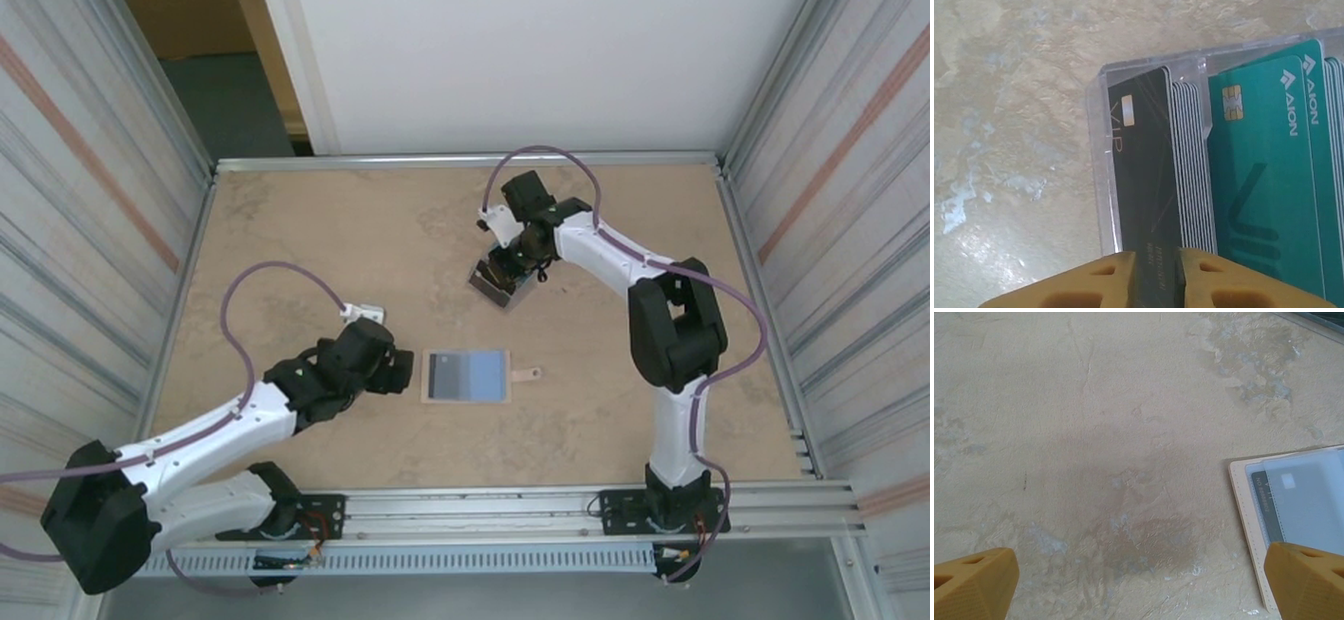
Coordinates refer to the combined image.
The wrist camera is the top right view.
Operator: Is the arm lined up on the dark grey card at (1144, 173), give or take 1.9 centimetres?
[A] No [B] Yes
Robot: [B]
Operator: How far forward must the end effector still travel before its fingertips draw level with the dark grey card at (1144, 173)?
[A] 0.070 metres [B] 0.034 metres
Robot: [B]
